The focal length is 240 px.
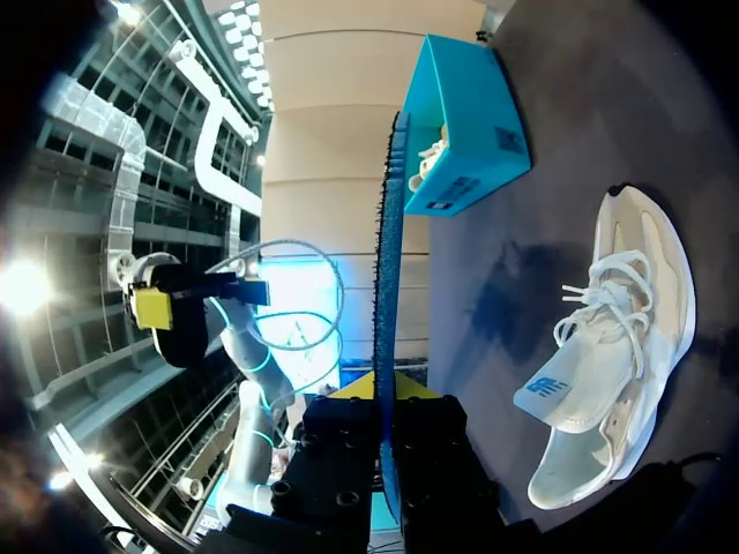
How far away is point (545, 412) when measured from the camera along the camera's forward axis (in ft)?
0.305

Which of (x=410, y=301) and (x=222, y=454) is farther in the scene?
(x=222, y=454)

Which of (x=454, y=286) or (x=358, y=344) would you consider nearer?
(x=454, y=286)

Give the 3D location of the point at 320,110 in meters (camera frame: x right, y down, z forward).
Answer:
(-0.602, -1.600, 1.763)

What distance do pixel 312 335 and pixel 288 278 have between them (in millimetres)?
464

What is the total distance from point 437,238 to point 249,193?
6114 millimetres

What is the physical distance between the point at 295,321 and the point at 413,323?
3.246 feet

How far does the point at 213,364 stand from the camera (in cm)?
520.7

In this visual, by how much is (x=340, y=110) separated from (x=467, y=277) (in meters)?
2.088

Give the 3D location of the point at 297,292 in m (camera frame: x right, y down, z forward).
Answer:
(-0.665, 0.065, 1.745)

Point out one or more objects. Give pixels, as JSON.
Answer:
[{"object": "insole", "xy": [387, 290]}, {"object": "shoe", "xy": [612, 369]}]

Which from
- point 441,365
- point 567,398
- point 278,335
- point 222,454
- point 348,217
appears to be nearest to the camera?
point 567,398

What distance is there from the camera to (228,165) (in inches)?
183.36

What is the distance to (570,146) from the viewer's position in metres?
0.202

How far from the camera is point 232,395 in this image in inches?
228.82

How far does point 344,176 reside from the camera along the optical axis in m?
1.865

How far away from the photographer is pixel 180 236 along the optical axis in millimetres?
3900

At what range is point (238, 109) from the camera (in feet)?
13.269
